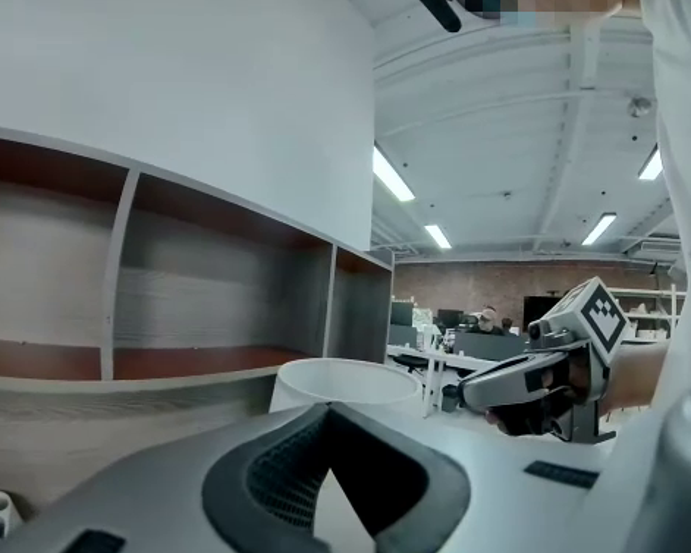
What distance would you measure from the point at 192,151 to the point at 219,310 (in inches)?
11.24

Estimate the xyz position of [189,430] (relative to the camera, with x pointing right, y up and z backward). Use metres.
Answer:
(-0.266, -0.265, -0.274)

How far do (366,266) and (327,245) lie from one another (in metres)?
0.19

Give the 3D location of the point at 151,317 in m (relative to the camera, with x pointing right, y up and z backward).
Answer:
(-0.288, -0.056, -0.256)

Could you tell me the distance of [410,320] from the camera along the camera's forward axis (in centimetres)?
270.5

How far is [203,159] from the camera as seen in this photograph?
324 millimetres

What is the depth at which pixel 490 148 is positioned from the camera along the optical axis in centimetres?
199.0

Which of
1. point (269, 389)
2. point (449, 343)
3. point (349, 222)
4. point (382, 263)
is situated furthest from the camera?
point (449, 343)

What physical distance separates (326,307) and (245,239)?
0.20 m

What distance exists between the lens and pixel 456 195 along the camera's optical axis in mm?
2939

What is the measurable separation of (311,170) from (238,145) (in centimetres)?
20.5

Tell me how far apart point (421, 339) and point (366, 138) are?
2.37m

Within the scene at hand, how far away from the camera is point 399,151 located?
2279 mm

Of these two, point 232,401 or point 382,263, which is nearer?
point 232,401

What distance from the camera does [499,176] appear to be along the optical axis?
2.38 metres

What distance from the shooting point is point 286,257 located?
1.530ft

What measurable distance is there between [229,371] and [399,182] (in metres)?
2.26

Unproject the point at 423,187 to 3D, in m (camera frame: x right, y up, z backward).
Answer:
(1.051, 1.208, -2.874)

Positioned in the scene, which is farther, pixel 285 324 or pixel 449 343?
pixel 449 343

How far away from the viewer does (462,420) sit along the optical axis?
2.24 metres

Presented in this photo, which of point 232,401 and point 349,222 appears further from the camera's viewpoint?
point 349,222

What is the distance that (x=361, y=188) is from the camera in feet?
2.42

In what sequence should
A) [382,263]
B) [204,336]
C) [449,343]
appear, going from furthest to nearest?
[449,343], [382,263], [204,336]
